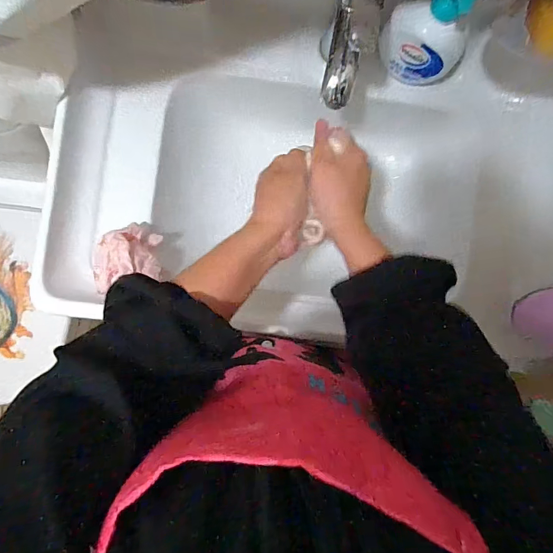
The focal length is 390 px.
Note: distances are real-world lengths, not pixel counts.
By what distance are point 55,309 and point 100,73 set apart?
314mm

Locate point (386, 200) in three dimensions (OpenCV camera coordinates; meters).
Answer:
(0.189, -0.131, 0.674)

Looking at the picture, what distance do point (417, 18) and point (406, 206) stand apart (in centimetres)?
27.4

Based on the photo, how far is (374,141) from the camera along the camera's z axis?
0.651 m

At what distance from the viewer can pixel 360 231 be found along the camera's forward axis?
0.396 metres

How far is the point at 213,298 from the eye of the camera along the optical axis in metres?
0.344

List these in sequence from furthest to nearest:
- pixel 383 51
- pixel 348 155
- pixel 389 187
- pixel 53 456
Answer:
pixel 389 187 > pixel 383 51 > pixel 348 155 > pixel 53 456

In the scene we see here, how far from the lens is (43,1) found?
1.445ft

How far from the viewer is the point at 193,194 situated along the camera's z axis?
639 mm

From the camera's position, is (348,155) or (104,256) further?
(104,256)

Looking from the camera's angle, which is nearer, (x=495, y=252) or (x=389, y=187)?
(x=495, y=252)

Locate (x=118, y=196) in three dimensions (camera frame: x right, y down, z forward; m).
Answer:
(-0.220, -0.112, 0.553)

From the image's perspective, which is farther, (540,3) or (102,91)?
(102,91)

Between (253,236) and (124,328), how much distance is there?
0.137 meters

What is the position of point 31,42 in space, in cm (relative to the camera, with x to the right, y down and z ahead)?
(-27.7, -26.5, 44.7)

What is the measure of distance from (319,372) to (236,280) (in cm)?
13.0

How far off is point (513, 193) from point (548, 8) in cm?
22.0

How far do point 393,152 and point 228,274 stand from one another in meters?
0.427

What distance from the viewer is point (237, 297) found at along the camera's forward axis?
0.364m

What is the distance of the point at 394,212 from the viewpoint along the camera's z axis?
67.2 cm

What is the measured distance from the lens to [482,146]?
56.3 cm

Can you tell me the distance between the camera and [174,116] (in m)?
0.578

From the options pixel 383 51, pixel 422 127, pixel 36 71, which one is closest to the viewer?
pixel 36 71
